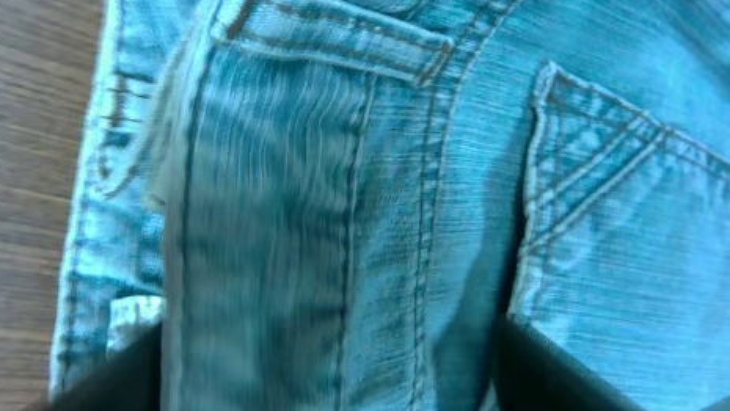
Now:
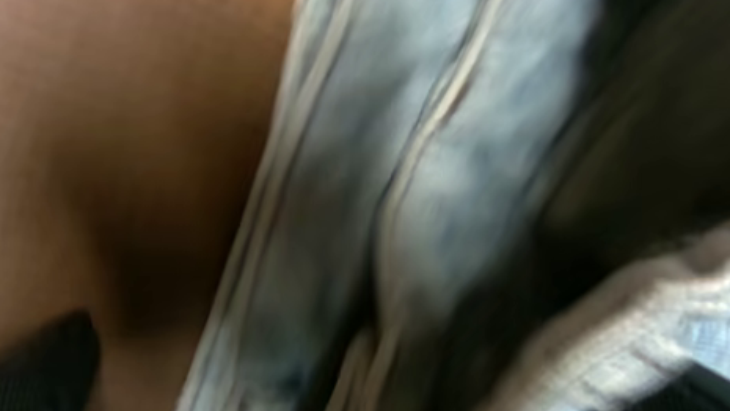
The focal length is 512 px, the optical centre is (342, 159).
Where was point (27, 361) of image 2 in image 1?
on the gripper
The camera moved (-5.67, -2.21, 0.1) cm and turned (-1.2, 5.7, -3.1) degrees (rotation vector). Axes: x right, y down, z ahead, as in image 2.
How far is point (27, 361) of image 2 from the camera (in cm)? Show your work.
Same point in image 1: it moves with the camera, so can't triangulate
Depth by eye ≈ 7.6 cm
